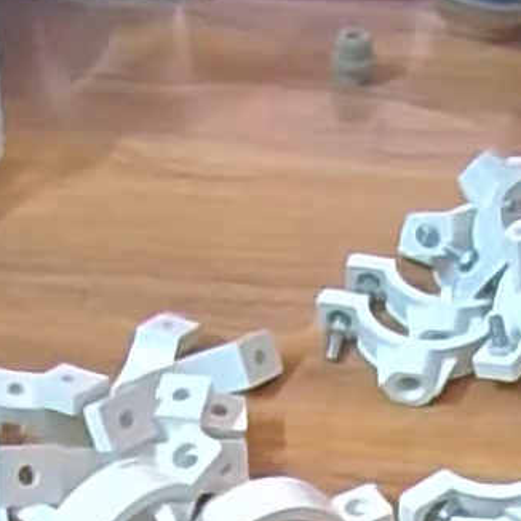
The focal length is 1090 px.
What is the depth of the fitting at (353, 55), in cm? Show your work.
Edges: (353, 27), (353, 84)
True size ≈ 3.2 cm
Apparent size = 84 - 27 = 57 px
Distance from the camera = focal length × true size / apparent size = 1090 × 3.2 / 57 = 61.2 cm
